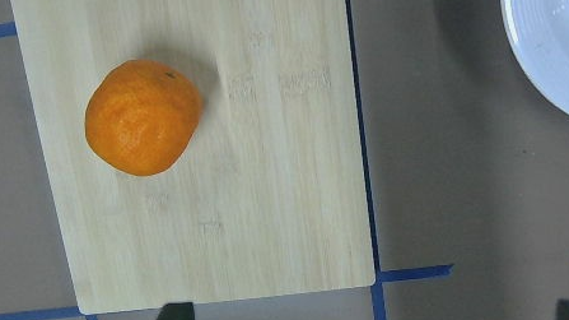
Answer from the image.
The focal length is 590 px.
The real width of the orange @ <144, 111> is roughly 6.7 centimetres.
